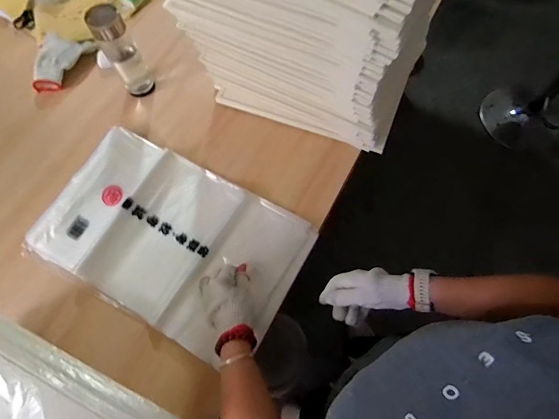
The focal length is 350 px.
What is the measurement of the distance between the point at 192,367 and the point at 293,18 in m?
0.57

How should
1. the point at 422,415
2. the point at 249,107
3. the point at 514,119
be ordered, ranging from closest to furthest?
the point at 422,415 < the point at 249,107 < the point at 514,119

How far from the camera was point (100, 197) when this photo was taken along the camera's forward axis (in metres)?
0.70

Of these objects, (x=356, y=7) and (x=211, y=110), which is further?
(x=211, y=110)

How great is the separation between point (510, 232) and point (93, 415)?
1.78 m

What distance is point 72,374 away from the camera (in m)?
0.49

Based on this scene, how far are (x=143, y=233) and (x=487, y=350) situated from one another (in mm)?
580

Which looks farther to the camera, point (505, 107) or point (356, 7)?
point (505, 107)

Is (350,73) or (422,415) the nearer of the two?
(422,415)

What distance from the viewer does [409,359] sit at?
31.3 cm

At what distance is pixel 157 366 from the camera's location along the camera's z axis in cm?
59.0

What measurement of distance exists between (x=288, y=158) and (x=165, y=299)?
1.185 ft

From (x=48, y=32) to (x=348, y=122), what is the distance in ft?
2.43

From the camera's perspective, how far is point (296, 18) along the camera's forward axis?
1.593 feet

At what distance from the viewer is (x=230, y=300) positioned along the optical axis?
545 millimetres

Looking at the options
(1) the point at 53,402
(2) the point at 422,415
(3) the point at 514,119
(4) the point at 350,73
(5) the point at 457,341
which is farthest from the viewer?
(3) the point at 514,119

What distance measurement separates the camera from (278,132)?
0.76m

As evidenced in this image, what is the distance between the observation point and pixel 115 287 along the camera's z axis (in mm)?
633

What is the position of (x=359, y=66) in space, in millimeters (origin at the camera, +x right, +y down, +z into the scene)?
(112, -199, 492)

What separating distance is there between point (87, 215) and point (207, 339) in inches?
13.47

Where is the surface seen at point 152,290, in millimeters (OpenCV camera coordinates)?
(-229, 147, 634)

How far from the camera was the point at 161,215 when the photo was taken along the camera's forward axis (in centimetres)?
68.0

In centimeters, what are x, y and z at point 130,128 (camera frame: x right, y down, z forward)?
(-32.8, -17.9, 77.6)
